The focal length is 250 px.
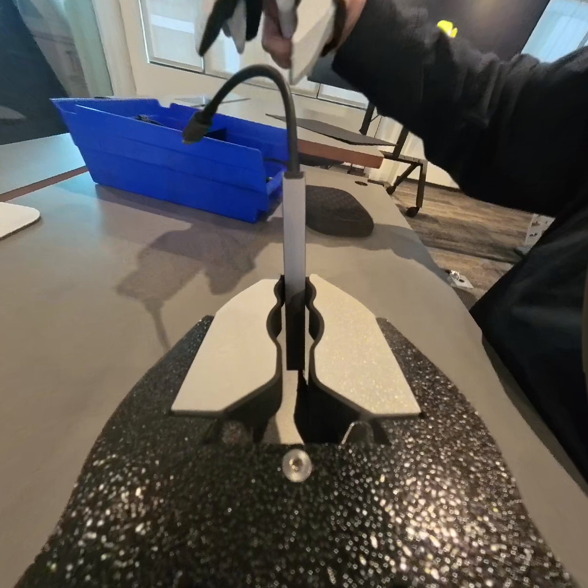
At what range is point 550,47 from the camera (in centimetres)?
284.2

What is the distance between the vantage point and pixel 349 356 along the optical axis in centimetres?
7.9

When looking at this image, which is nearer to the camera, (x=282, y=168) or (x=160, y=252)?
(x=160, y=252)

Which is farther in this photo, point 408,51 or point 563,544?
point 408,51

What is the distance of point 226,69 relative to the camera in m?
3.22

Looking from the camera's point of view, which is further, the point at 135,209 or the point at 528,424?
the point at 135,209

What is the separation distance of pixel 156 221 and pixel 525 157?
1.534ft

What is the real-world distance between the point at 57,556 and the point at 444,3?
3.10m

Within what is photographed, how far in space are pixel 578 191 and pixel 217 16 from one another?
394mm

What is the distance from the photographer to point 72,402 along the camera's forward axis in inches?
5.98

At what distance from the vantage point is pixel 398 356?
7.9cm

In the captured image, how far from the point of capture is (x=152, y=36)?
9.996ft

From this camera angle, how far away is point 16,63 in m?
0.82

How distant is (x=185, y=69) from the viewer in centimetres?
319.0

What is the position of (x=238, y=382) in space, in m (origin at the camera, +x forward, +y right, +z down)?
(0.071, -0.016, 0.025)

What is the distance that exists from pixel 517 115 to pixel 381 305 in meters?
0.28

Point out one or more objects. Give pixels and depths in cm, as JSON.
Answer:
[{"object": "hub", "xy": [294, 229], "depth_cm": 11.1}]

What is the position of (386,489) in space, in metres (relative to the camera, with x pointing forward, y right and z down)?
(0.046, 0.017, 0.037)
